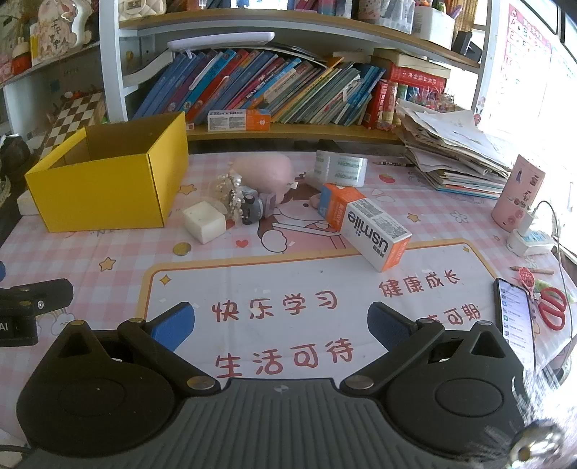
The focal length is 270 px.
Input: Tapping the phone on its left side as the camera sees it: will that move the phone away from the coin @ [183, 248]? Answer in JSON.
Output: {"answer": "yes"}
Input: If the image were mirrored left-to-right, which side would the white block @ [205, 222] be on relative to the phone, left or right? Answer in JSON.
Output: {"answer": "right"}
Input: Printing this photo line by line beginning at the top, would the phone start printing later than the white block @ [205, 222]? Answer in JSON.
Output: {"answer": "yes"}
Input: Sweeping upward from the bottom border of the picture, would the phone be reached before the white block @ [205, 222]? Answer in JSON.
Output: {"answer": "yes"}
